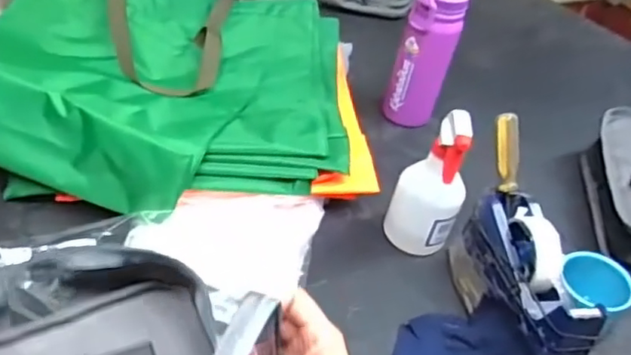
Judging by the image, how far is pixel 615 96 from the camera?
1118 mm

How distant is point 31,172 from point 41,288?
10.39 inches

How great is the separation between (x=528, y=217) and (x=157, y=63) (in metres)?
0.532

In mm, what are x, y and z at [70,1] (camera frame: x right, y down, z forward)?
(-358, -255, 825)

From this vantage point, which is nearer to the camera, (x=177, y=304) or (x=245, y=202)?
(x=177, y=304)

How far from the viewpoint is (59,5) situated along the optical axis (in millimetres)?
819

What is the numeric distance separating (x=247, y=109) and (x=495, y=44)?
0.636m

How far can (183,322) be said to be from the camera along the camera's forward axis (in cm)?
48.8

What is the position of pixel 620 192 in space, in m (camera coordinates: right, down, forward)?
(0.388, 0.021, 0.794)

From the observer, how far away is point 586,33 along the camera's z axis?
48.06 inches

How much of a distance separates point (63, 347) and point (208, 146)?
1.032ft

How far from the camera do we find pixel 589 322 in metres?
0.555

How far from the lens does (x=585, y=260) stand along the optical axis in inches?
26.08

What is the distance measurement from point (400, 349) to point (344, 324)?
0.065 metres

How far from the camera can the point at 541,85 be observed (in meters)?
1.161

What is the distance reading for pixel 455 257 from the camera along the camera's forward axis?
0.720 metres

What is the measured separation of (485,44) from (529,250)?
27.71 inches

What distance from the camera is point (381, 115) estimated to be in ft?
3.188

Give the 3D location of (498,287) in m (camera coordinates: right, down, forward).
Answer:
(0.189, 0.117, 0.629)
